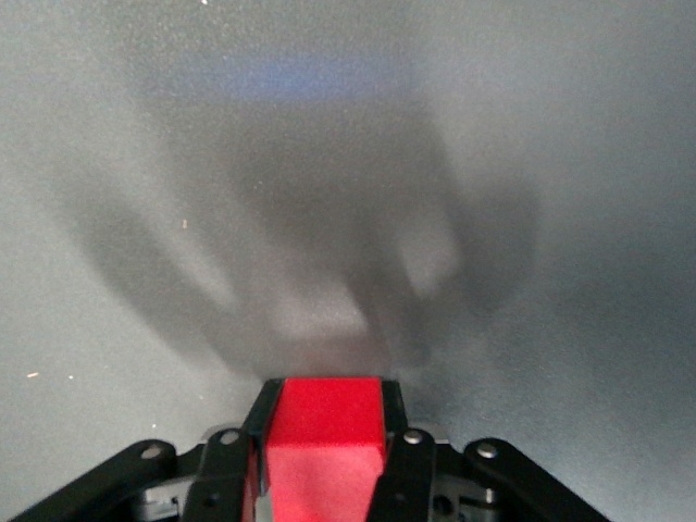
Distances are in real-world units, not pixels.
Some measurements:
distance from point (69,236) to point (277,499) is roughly 100 mm
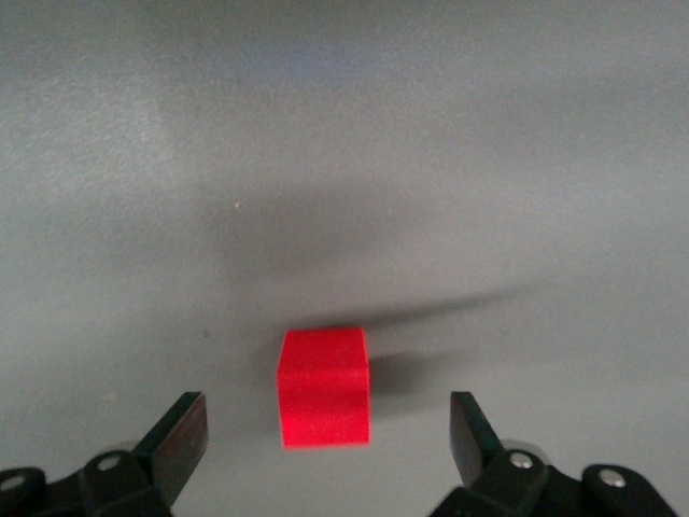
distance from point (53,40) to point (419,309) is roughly 173 mm
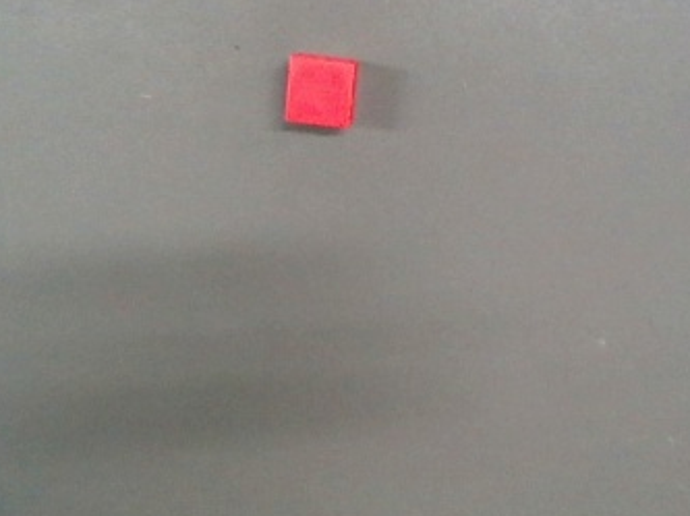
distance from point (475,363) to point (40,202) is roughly 290 mm
